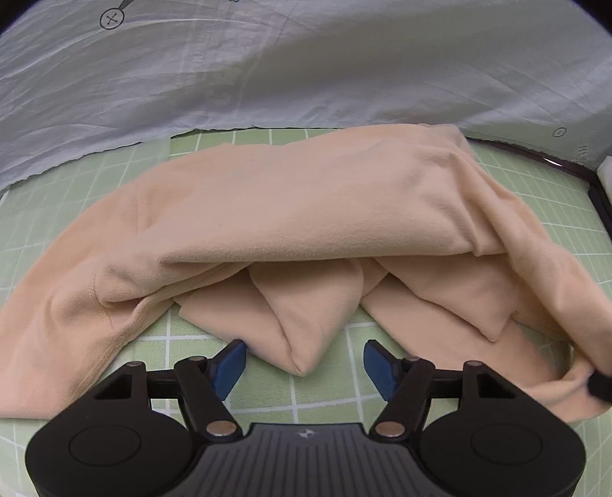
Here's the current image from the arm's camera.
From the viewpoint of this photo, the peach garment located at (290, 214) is 13.3 centimeters away.
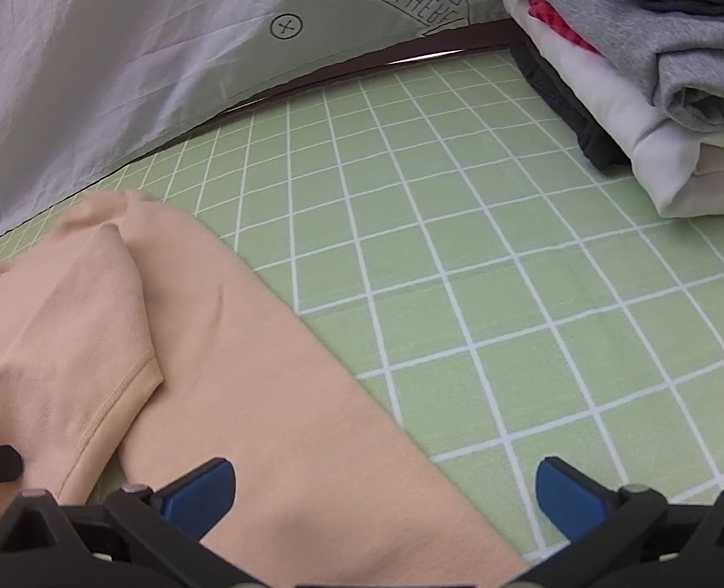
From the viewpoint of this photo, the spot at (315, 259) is 26.9 centimeters away.
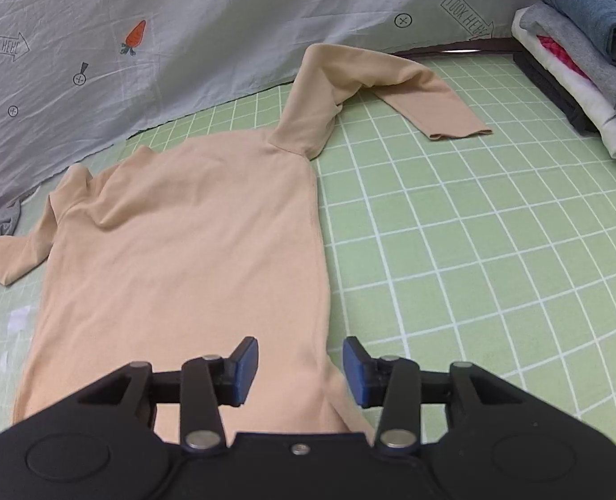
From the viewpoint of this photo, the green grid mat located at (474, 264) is 24.3 centimeters away.
